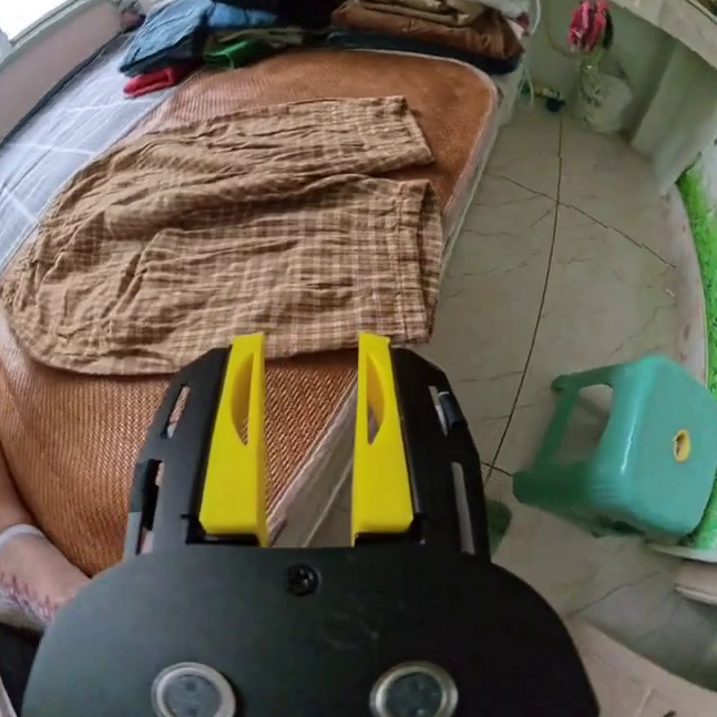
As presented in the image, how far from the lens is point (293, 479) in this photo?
23.7cm

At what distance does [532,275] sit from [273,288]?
0.971m

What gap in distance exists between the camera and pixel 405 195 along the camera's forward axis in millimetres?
332

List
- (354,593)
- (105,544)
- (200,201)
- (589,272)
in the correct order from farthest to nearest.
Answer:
(589,272), (200,201), (105,544), (354,593)

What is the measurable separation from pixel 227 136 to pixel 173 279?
12.07 inches

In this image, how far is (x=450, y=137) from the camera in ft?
1.270

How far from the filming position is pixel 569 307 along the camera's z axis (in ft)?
3.001

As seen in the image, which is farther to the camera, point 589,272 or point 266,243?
point 589,272

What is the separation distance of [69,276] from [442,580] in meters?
0.541

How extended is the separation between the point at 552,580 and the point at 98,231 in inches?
51.31

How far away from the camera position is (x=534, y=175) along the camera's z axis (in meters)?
1.106

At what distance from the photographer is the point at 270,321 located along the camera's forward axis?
11.21 inches

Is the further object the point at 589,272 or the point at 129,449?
the point at 589,272

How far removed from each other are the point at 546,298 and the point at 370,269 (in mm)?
886

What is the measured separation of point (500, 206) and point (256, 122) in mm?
972

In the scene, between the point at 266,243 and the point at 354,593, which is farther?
the point at 266,243

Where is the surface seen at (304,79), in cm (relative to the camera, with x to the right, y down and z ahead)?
(-9.6, -56.3, 47.3)

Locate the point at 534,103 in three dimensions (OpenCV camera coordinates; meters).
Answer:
(1.078, -1.456, 1.301)

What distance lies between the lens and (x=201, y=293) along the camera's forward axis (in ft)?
0.991

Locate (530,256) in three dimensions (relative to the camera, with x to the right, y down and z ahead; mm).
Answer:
(611, -349, 982)

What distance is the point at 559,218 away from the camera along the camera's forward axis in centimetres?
102.9

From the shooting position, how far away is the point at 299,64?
0.501 meters

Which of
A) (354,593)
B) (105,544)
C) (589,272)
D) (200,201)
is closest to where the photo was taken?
(354,593)
